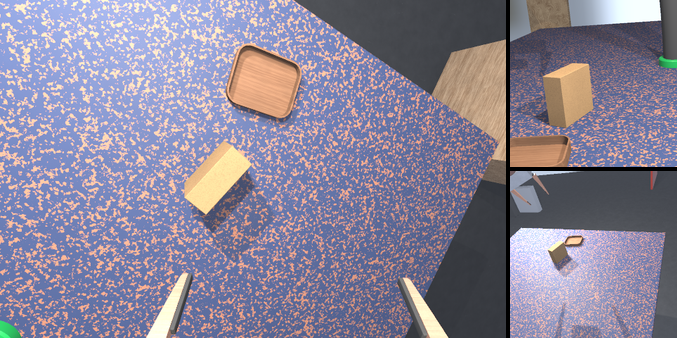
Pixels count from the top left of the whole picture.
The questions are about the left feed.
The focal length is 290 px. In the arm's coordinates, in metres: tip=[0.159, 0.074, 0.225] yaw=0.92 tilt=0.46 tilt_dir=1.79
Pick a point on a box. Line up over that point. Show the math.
Box: at (215, 177)
Going straight down, the gripper lands at: (223, 174)
Offset right in the picture: about -0.010 m
Offset up in the picture: about -0.003 m
Picture right, in the arm's axes = (cos(yaw), sin(yaw)) = (cos(0.92), sin(0.92)) = (0.606, 0.796)
Picture up, in the arm's axes = (-sin(yaw), cos(yaw)) = (-0.796, 0.606)
Move = offset right * picture right + offset up * picture up = -0.010 * (0.606, 0.796) + (-0.003) * (-0.796, 0.606) = (-0.004, -0.010) m
New position = tip + move = (0.159, 0.074) + (-0.004, -0.010) = (0.155, 0.064) m
Distance to move = sqrt((-0.004)^2 + (-0.010)^2) = 0.011 m
Lined up to begin with (within 0.02 m)? 0.011 < 0.02, so yes
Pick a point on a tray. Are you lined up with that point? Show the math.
Tray: at (263, 81)
Going straight down, the gripper lands at: (223, 174)
Offset right in the picture: about 0.079 m
Offset up in the picture: about 0.136 m
Picture right, in the arm's axes = (cos(yaw), sin(yaw)) = (cos(0.92), sin(0.92)) = (0.606, 0.796)
Picture up, in the arm's axes = (-sin(yaw), cos(yaw)) = (-0.796, 0.606)
Move = offset right * picture right + offset up * picture up = 0.079 * (0.606, 0.796) + 0.136 * (-0.796, 0.606) = (-0.060, 0.145) m
New position = tip + move = (0.159, 0.074) + (-0.060, 0.145) = (0.099, 0.219) m
Distance to move = sqrt((-0.060)^2 + 0.145^2) = 0.157 m
Lined up (within 0.02 m)? 0.157 >= 0.02, so no
